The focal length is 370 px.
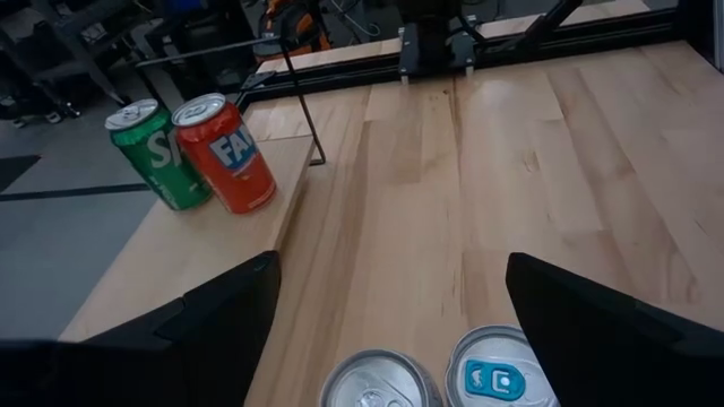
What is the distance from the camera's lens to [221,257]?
0.38 meters

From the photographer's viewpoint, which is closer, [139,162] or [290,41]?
[139,162]

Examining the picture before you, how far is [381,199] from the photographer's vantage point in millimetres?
450

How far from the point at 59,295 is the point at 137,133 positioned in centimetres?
182.1

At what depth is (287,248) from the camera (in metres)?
0.43

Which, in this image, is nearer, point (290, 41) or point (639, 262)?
point (639, 262)

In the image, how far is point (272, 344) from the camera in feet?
1.14

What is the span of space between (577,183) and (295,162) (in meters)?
0.33

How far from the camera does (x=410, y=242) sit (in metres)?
0.40

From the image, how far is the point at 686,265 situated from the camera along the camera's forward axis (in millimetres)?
313

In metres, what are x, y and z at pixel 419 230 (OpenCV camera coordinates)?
(0.060, 0.025, 0.404)

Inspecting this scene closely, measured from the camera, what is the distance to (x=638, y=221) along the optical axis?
35.3cm

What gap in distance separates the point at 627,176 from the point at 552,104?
160mm

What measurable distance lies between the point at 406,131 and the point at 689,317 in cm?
37.5

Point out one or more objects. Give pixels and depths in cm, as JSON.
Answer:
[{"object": "green can", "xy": [155, 155], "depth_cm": 37.9}]

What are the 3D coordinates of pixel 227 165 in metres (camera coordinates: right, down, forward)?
(-0.135, -0.041, 0.362)

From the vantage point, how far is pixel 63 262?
183.9cm

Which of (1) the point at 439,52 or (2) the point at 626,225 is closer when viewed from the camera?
(2) the point at 626,225
